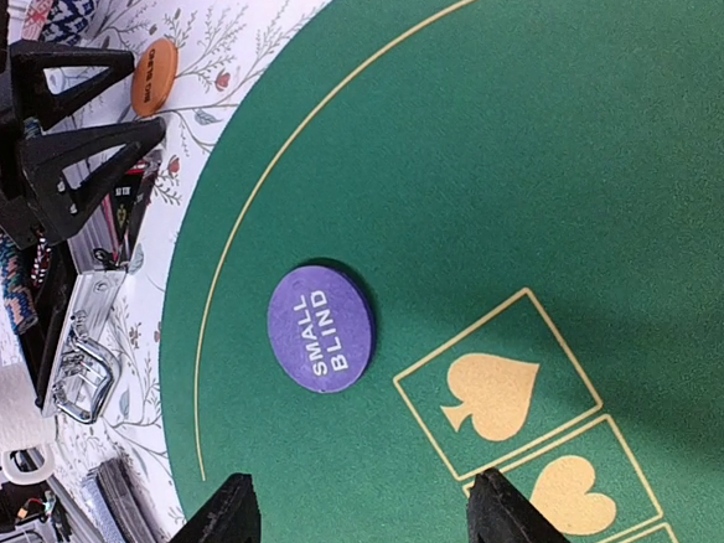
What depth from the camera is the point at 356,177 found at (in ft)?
0.47

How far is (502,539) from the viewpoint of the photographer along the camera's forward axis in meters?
0.07

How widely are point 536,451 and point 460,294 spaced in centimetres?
5.5

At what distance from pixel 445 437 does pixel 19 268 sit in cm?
40.9

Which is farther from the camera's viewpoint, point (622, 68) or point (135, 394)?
point (135, 394)

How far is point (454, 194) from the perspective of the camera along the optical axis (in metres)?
0.12

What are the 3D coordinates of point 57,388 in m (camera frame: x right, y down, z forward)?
(-0.239, 0.091, 0.263)

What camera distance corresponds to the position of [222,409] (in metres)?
0.19

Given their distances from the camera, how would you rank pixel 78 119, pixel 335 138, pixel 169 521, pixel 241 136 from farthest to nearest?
pixel 78 119
pixel 169 521
pixel 241 136
pixel 335 138

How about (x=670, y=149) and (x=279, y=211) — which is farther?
(x=279, y=211)

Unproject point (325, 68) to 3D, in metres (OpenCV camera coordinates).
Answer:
(-0.014, -0.077, 0.147)

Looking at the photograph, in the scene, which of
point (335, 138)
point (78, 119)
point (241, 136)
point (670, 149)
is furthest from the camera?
point (78, 119)

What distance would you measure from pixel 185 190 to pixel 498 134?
152 millimetres

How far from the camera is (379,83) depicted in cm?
13.6

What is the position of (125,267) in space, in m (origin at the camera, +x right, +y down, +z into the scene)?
(-0.144, -0.003, 0.230)

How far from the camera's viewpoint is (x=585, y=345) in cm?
10.7

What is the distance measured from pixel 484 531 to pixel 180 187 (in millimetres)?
197

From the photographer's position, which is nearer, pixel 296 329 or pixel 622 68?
pixel 622 68

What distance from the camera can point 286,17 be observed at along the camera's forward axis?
159mm

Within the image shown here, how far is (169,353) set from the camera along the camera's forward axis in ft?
0.69

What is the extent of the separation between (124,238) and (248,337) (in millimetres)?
113

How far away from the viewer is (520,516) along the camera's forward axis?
0.223ft

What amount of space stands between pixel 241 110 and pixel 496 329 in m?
0.14
